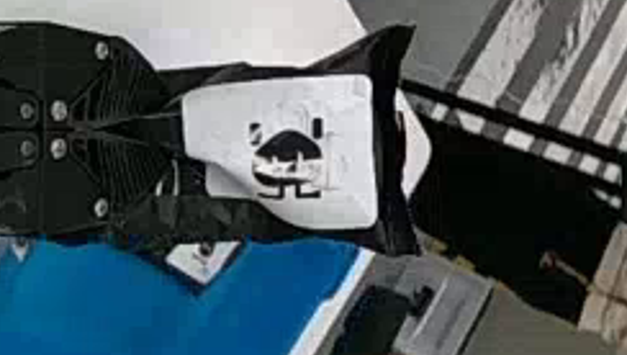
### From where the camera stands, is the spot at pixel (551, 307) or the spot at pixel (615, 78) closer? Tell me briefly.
That's the spot at pixel (551, 307).

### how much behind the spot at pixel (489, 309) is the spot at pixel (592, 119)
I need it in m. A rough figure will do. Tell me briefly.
The gap is 1.7 metres.

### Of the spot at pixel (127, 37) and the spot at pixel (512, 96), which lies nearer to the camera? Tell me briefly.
The nearer one is the spot at pixel (127, 37).

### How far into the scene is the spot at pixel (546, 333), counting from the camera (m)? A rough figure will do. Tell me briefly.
2.3 metres or so.

